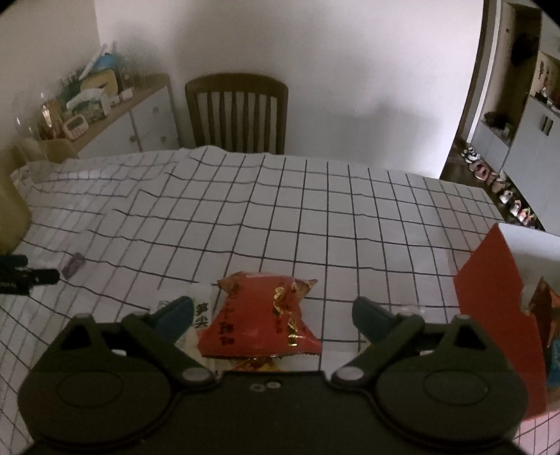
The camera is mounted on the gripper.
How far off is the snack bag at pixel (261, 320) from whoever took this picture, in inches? It's 7.8in away.
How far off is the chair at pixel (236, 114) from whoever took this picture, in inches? It's 38.9in away.
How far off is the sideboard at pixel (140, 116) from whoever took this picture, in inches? It's 30.4in away.
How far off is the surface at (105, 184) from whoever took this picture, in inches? It's 16.7in away.
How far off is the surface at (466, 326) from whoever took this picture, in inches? It's 2.7in away.
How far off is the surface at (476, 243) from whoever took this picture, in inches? It's 12.8in away.
